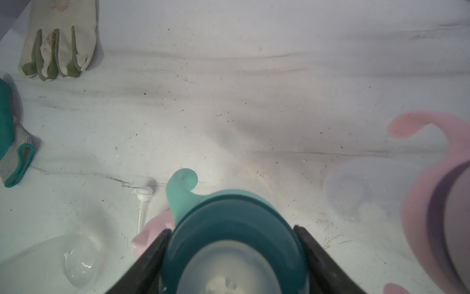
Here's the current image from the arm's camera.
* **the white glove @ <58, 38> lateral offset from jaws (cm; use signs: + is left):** 30.1
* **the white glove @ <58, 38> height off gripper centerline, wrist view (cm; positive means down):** -11.3
